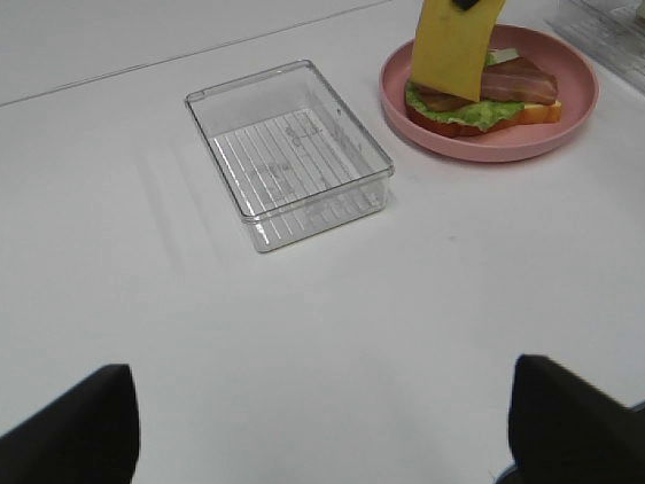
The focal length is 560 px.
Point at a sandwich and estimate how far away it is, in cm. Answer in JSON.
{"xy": [464, 91], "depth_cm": 54.2}
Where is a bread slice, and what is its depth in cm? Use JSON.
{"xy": [535, 114], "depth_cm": 54.7}
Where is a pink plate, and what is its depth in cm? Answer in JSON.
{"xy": [518, 142], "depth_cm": 53.8}
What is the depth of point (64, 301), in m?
0.457
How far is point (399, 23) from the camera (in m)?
0.709
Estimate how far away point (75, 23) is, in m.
0.765
